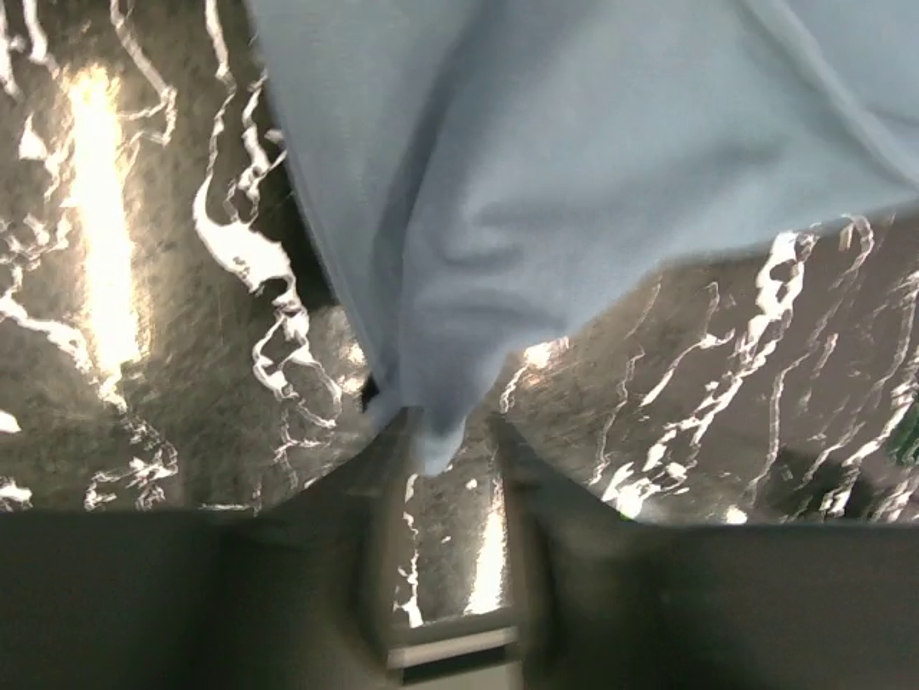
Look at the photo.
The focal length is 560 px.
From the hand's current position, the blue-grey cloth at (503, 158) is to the right.
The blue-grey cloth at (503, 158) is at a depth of 6.0 inches.
